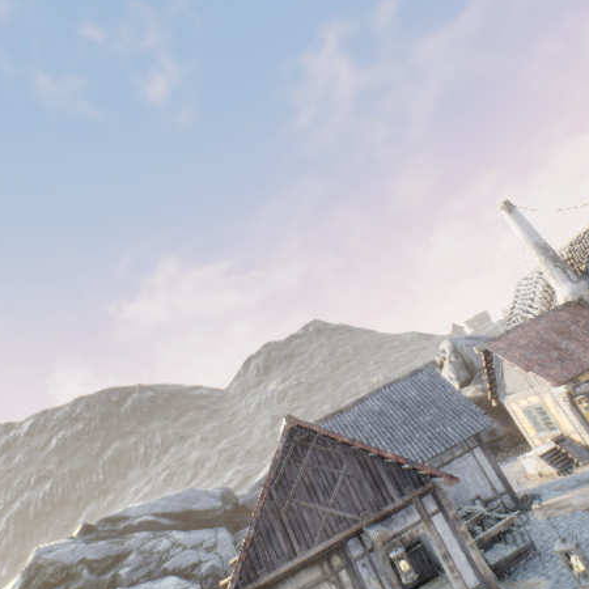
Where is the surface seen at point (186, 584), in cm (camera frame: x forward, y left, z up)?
(1849, 478, -1278)

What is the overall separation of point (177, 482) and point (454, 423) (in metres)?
68.7

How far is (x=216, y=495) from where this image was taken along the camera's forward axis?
3003 cm

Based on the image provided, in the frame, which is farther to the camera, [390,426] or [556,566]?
[390,426]

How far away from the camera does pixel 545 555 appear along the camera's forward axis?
37.7ft

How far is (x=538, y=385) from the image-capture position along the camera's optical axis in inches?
735

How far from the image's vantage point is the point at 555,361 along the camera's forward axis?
1871 cm

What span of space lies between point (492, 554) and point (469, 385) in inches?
586

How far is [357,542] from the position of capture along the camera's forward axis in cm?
1032

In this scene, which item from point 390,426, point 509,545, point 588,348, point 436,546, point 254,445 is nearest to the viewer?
point 436,546

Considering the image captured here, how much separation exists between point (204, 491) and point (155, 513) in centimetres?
410

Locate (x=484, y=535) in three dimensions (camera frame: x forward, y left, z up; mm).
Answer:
(11740, -5234, -6674)

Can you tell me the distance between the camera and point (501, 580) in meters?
11.2

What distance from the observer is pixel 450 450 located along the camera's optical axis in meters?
16.2

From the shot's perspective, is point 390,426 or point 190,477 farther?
point 190,477

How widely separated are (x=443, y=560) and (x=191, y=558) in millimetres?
17327

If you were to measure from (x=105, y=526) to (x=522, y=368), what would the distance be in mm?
26079

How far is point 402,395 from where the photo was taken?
1812cm

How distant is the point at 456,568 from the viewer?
402 inches

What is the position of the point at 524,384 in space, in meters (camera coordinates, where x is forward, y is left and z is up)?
(19.58, -10.56, -4.15)

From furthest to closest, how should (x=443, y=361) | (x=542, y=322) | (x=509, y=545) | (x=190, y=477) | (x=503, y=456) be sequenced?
(x=190, y=477) > (x=443, y=361) > (x=503, y=456) > (x=542, y=322) > (x=509, y=545)

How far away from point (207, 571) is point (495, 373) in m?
18.0

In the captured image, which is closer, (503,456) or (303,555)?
(303,555)
